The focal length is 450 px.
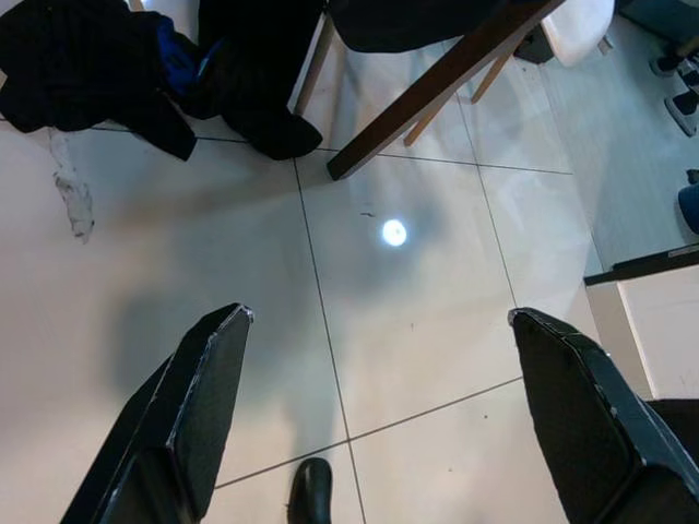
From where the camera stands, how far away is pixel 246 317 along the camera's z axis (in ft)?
0.362

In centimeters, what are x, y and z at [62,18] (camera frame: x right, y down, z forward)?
(-43.5, -36.6, 69.2)

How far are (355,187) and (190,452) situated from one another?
0.890 m

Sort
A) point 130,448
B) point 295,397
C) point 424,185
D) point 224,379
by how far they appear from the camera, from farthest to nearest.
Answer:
point 424,185 → point 295,397 → point 224,379 → point 130,448

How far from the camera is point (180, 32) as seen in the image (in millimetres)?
824

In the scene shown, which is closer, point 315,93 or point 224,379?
point 224,379

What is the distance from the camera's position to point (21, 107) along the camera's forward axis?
2.098 ft

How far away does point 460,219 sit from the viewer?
1.104 metres

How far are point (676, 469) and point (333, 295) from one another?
800 millimetres

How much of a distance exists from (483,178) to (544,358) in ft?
3.843

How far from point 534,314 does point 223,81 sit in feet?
2.499

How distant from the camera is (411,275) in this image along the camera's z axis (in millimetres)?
974

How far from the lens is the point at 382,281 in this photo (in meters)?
0.928

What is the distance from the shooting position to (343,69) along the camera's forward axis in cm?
99.9

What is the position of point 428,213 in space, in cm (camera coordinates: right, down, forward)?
(20.4, -9.4, 104.5)

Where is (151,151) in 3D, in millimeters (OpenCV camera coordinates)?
(-322, -171, 743)

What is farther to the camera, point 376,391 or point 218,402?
point 376,391

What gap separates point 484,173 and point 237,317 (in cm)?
119.6

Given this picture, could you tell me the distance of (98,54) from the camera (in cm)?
70.2

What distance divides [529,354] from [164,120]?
782 millimetres

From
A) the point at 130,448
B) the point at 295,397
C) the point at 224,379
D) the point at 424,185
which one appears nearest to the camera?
the point at 130,448

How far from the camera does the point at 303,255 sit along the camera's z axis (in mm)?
845

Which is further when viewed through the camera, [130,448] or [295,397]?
[295,397]
